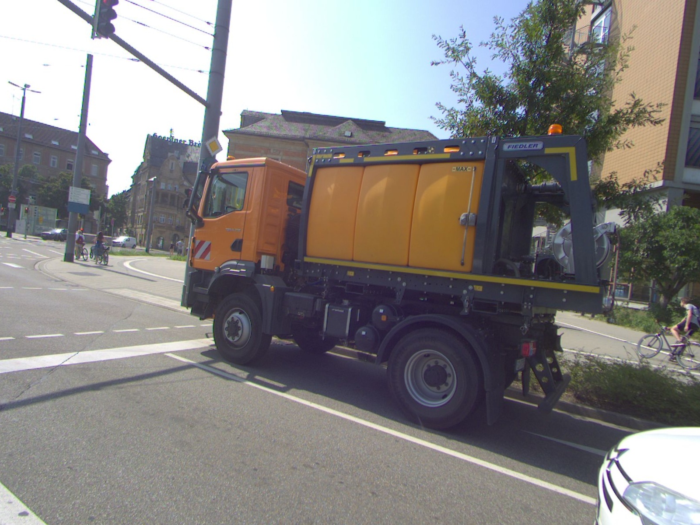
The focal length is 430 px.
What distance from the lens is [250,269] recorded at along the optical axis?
243 inches

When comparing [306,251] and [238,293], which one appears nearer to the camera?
[306,251]

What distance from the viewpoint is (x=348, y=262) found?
5.32 meters

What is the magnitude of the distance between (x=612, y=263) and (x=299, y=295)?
3.60 meters

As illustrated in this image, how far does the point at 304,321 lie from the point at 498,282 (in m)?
2.65

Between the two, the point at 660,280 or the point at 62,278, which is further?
the point at 660,280

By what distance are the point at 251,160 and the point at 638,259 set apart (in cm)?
2278

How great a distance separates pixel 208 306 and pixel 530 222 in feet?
17.2

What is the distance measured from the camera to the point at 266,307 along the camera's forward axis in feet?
19.4

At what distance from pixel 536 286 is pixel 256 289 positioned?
4.32 metres

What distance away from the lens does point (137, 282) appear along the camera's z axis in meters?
16.3

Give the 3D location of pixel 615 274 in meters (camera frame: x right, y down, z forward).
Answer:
(2.48, 0.11, 4.12)

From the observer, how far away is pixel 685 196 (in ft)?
20.0

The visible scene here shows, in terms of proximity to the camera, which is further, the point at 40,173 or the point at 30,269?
the point at 40,173

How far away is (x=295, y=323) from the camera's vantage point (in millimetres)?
6539

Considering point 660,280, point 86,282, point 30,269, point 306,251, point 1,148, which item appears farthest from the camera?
point 1,148

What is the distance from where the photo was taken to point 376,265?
5.13 metres

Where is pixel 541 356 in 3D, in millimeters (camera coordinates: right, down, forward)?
(2049, 973, 4672)

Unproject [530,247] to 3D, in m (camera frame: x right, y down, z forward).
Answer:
(2.61, -0.21, 6.37)

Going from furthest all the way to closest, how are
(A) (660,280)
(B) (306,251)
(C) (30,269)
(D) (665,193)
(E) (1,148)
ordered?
(E) (1,148), (A) (660,280), (C) (30,269), (D) (665,193), (B) (306,251)

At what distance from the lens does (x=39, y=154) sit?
250 ft

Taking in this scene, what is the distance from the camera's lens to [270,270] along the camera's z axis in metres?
6.36

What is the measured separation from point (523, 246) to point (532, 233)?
0.70ft
